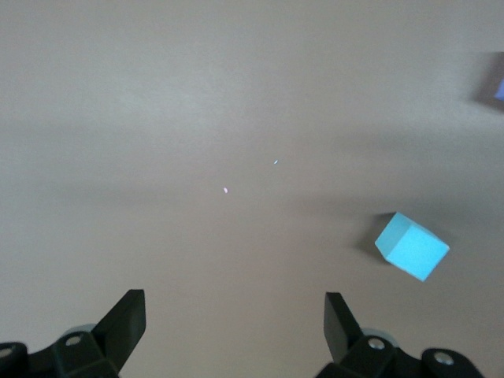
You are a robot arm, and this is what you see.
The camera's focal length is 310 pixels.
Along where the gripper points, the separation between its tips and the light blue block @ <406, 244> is 0.24 m.
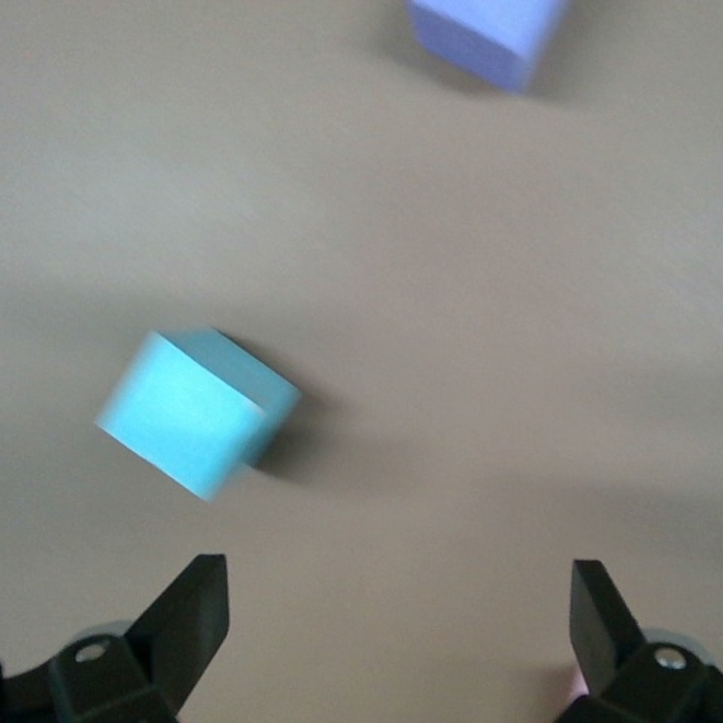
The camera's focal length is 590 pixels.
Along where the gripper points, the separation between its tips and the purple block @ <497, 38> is 0.11 m.
